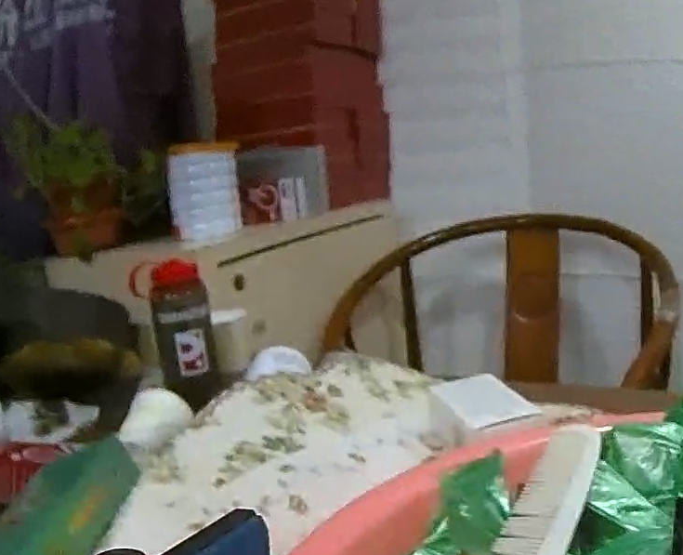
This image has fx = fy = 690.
### For the log: distance between the spot at pixel (207, 392) and the spot at pixel (466, 146) (meters)? Reply in plain English.
Straight line: 1.04m.

### distance camera the spot at pixel (569, 119)
Report lengths in meters. Reply in plain English.
Roughly 1.46m.

### Compute the depth of the spot at pixel (207, 392) in camera coordinates. Report lengths in meters. Reply in plain English.
The spot at pixel (207, 392) sits about 0.77m away.

### Tell me how far into the scene the spot at pixel (526, 205) sits, measured from the camera. Report lengths in meters. Reply in plain English.
Around 1.56m.

### What's farther from the viewpoint: the spot at pixel (466, 146) or the spot at pixel (302, 296)? Reply in plain English.
The spot at pixel (466, 146) sits farther back.

### distance camera the spot at pixel (658, 165)
Report lengths in meters. Reply in plain English.
Estimated at 1.36m.

### the spot at pixel (30, 85) further than 3.2m from cam
No.

### Tell me how far it is between the spot at pixel (569, 119) and the spot at pixel (526, 205). Report lengths in meters. Reply in plain English.
They're about 0.23m apart.

